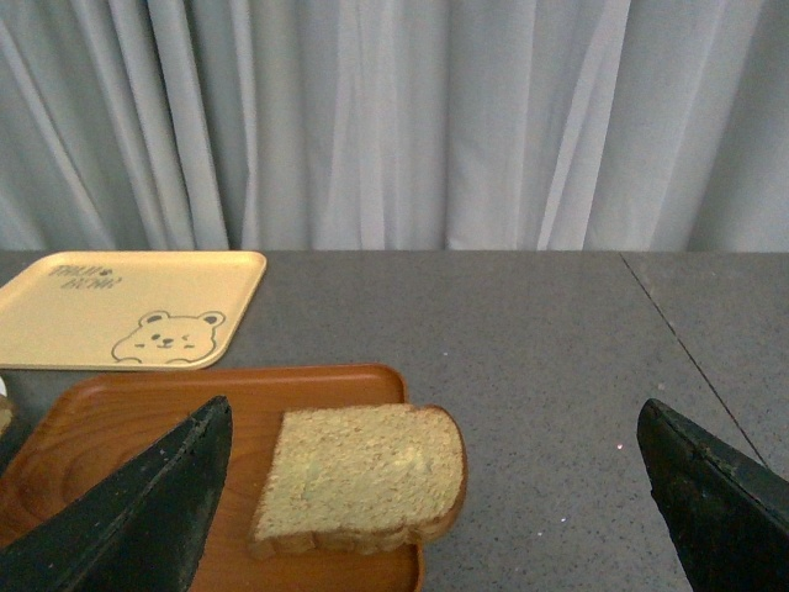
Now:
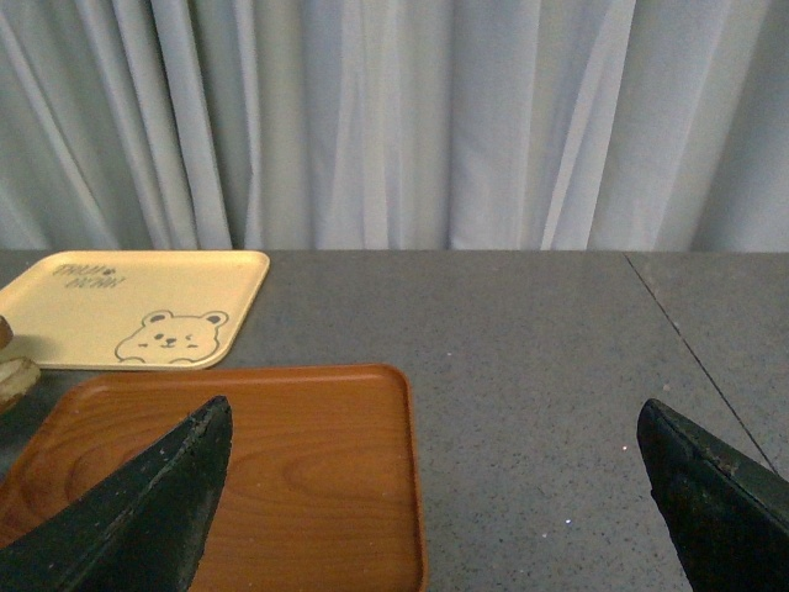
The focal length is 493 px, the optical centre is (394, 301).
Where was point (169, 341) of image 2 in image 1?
[166, 341]
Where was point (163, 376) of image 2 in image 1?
[159, 377]
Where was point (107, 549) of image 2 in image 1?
on the gripper
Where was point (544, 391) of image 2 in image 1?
[540, 391]
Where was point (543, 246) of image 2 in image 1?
[539, 245]
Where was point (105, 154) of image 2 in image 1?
[101, 155]
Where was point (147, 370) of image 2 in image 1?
[143, 370]
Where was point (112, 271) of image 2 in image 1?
[109, 272]
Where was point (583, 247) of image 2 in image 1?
[579, 247]
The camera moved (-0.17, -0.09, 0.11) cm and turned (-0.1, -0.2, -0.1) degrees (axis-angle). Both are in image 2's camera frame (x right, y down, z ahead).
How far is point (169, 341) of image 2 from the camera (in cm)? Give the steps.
Match in image 1: (166, 341)
Lens distortion: small
With the camera's turn undone = (166, 341) rotated by (0.1, 0.2, 0.1) degrees = (168, 340)
Shift in x = 168 - 169 = -1 px, too small to triangulate
Estimated depth: about 51.5 cm
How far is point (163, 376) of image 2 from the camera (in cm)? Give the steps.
Match in image 1: (159, 377)
Lens distortion: small
With the camera's turn undone = (159, 377) rotated by (0.1, 0.2, 0.1) degrees = (161, 376)
Shift in x = 161 - 163 = -2 px, too small to triangulate
Estimated depth: about 45.7 cm
